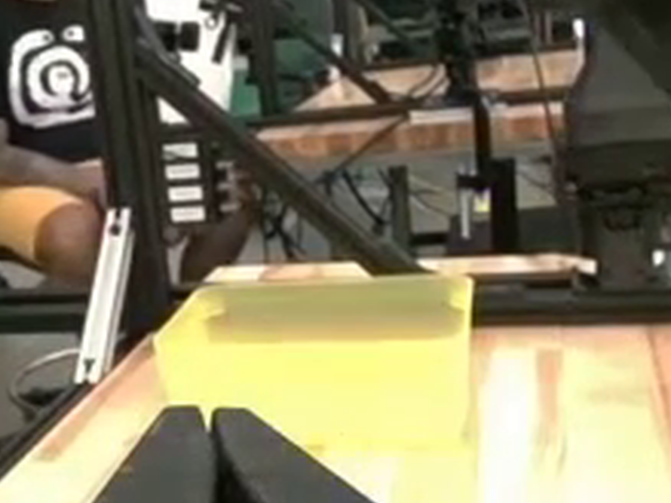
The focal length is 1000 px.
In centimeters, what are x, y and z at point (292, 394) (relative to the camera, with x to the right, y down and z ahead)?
(-2.6, 8.3, 58.3)

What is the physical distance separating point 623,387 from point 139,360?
1.103ft

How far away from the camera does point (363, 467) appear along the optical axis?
563mm

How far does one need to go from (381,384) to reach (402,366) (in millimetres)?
16

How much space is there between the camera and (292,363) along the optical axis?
57.7 cm

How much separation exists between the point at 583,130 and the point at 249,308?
0.25 metres

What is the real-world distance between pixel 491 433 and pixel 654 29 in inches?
11.44

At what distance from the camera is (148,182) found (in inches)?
31.39

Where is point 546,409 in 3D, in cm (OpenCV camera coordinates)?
(12.2, 9.5, 62.6)

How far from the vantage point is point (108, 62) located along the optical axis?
2.531ft

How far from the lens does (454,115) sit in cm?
172.4

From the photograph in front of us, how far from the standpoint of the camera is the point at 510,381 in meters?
0.66

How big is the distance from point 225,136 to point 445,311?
0.782 feet

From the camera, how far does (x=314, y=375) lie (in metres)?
0.58

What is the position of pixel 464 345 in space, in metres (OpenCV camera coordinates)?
(0.067, 0.052, 0.567)

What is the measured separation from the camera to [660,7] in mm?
366

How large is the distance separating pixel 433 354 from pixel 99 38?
38.3 centimetres

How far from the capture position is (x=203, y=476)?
0.283 feet
